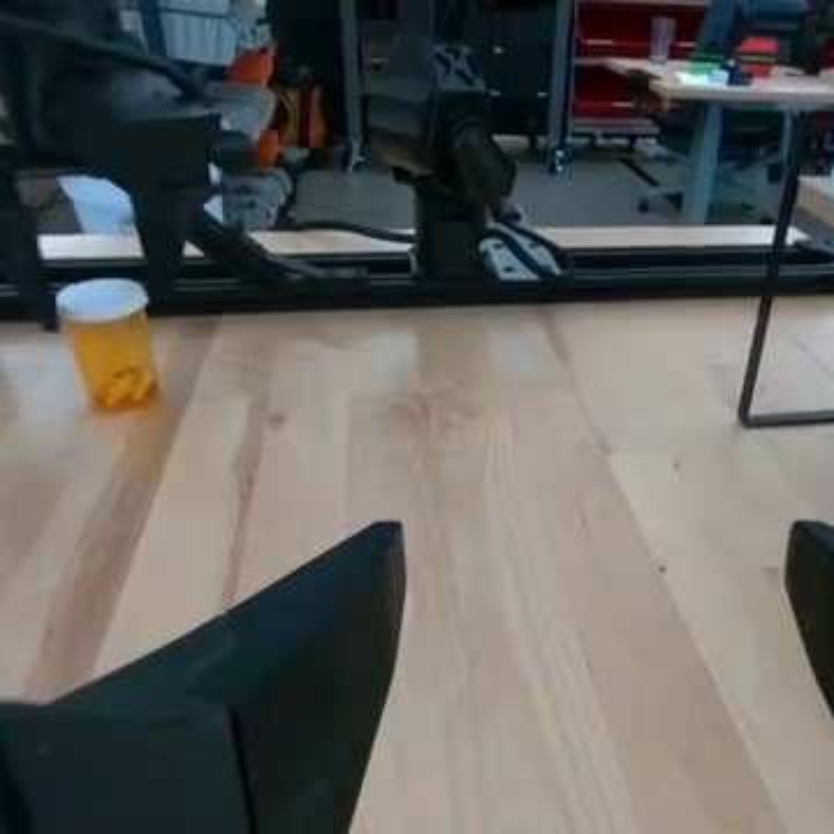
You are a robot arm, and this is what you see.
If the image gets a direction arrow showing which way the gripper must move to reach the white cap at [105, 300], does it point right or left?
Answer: left
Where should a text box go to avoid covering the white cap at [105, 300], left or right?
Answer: right
